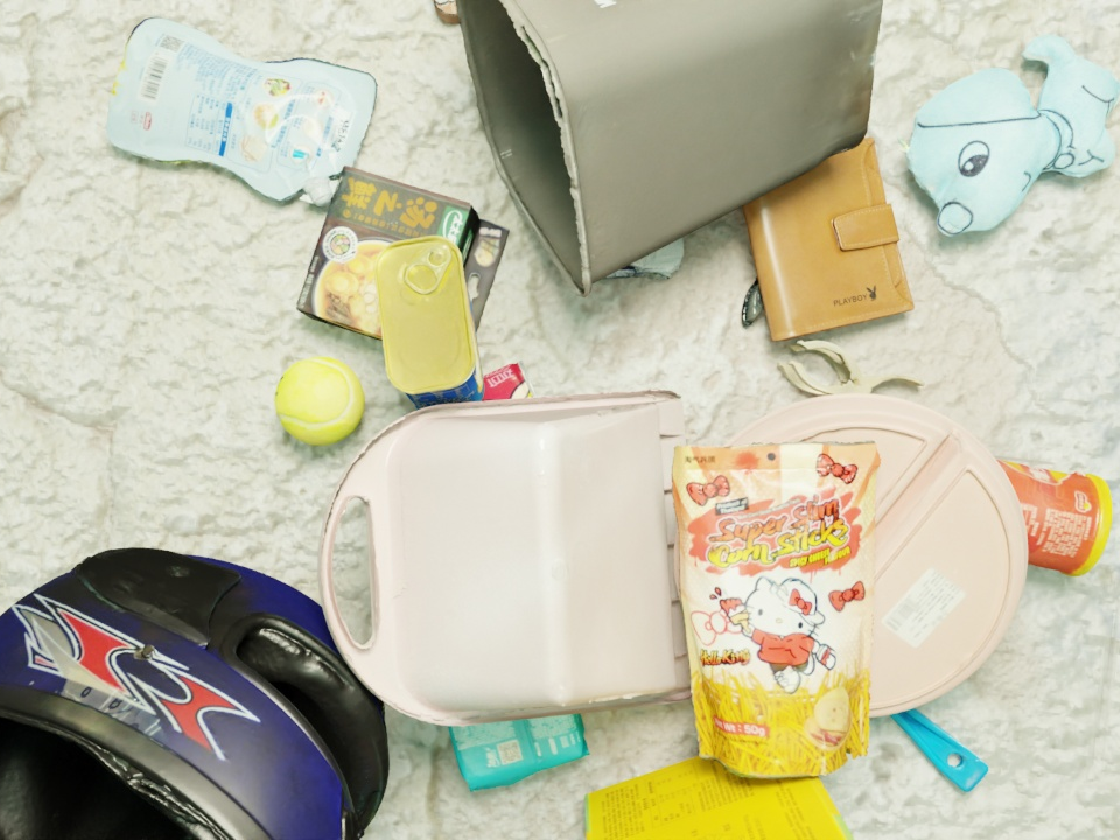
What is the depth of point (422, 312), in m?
0.68
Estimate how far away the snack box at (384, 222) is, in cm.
79.2
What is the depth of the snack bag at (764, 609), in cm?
68.3
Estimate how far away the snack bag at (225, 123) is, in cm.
81.0
